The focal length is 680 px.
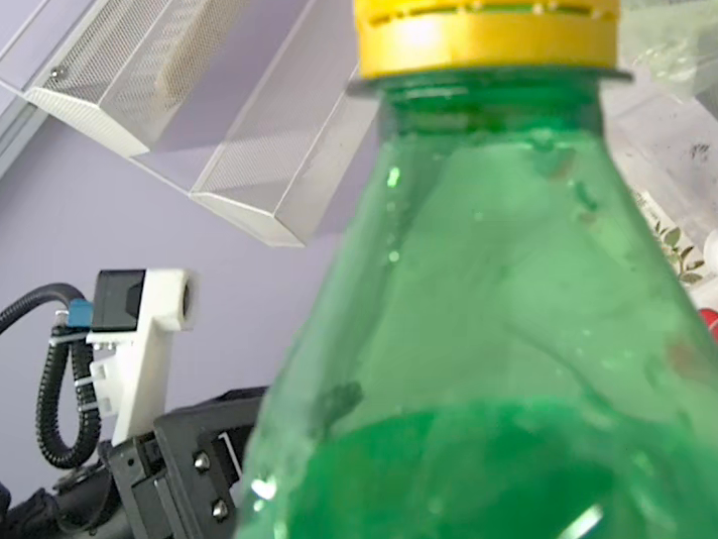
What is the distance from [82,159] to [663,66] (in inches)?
24.25

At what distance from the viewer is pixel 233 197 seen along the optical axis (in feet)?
2.54

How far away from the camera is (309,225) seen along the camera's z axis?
0.69 metres

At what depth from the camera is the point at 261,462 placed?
0.09m

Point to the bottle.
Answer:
(512, 379)

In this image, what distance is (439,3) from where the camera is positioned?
7.2 centimetres

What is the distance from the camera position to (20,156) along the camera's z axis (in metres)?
0.71

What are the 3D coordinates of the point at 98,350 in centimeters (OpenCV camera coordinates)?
(-12.9, 3.4, 40.6)

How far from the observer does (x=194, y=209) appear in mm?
782

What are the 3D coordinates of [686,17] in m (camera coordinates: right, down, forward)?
(0.119, -0.085, 0.221)

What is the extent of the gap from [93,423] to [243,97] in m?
0.45

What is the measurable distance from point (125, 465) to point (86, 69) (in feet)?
1.50

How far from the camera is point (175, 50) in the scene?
2.037 feet

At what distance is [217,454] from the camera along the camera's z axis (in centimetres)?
34.9
